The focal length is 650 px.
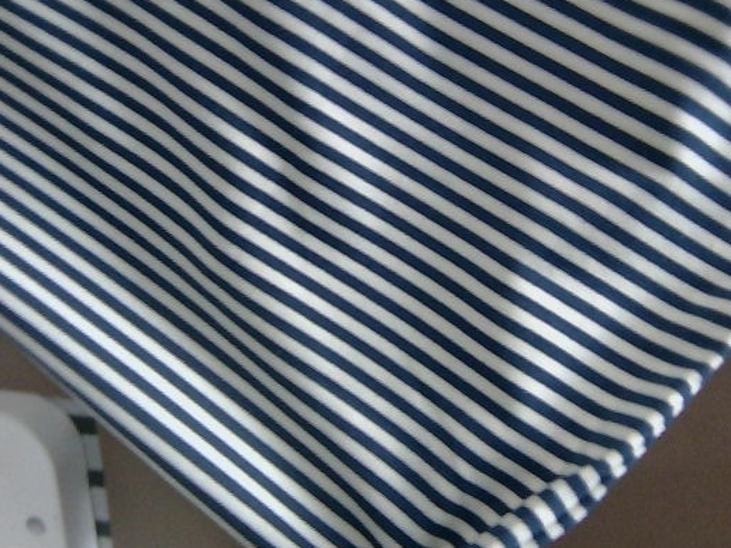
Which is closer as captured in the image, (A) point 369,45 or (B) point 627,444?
(B) point 627,444

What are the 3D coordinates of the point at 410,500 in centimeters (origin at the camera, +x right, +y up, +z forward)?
(1.1, -5.7, 16.6)

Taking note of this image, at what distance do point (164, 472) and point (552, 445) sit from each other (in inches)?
4.04

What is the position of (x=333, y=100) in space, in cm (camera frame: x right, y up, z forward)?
(-0.9, 4.9, 18.2)

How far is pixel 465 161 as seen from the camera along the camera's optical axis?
7.10 inches

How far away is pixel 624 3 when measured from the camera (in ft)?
0.575

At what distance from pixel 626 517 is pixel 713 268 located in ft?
0.254

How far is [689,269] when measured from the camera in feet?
0.570

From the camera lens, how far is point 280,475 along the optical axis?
0.171m

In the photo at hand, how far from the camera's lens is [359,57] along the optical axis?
0.606ft

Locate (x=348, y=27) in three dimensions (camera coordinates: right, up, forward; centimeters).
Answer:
(-0.5, 7.1, 18.5)

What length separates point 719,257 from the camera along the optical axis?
17.3 cm

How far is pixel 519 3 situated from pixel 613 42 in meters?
0.028

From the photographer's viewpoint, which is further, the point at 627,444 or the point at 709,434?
the point at 709,434

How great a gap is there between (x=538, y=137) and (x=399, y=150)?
3.8 centimetres

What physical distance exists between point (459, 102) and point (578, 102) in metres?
0.032

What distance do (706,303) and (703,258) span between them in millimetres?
12

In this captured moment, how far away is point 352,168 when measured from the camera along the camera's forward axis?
18.3cm

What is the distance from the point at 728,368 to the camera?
179mm

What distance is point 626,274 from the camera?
17.2 centimetres
